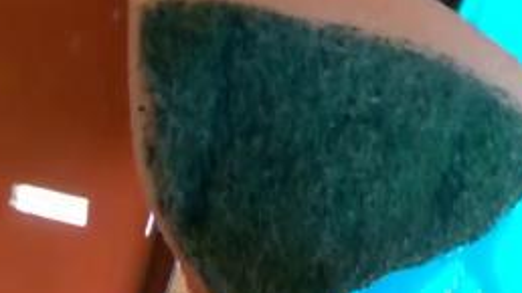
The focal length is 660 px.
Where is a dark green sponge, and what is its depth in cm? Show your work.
Pixel: (346, 156)
Endpoints: (208, 1), (408, 265)
Size in pixels = √((408 − 208)² + (265 − 1)²) = 331 px
Physical size ≈ 3.8 cm
Depth = focal length × physical size ÷ size in pixels = 660 × 3.8 ÷ 331 = 7.6 cm
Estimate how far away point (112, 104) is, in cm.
22.8
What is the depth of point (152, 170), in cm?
7.7
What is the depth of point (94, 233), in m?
0.250
